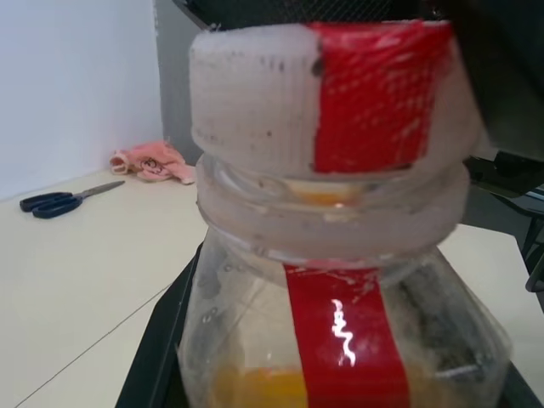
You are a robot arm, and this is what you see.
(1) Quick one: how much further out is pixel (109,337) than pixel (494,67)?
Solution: Roughly 25.6 cm.
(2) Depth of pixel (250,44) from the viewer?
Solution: Roughly 6.6 cm.
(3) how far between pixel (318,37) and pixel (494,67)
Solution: Roughly 2.9 cm.
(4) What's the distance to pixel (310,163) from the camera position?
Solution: Roughly 7.3 cm.
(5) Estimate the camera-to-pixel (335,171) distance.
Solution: Roughly 7.3 cm.
